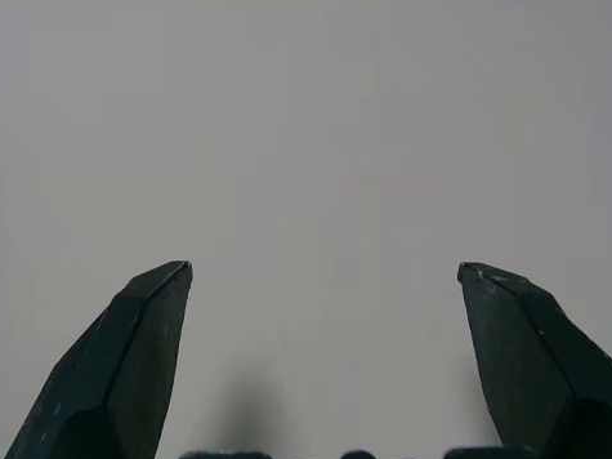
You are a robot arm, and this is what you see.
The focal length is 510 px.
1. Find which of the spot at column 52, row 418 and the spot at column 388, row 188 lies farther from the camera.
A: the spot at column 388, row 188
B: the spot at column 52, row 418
A: the spot at column 388, row 188
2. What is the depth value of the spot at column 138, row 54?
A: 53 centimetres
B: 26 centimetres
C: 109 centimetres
B: 26 centimetres
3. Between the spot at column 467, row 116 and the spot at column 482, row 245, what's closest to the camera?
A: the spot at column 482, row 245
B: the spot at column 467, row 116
A: the spot at column 482, row 245
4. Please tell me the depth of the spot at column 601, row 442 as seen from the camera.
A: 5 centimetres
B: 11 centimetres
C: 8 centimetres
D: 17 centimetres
C: 8 centimetres
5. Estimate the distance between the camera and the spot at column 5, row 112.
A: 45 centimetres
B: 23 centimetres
B: 23 centimetres
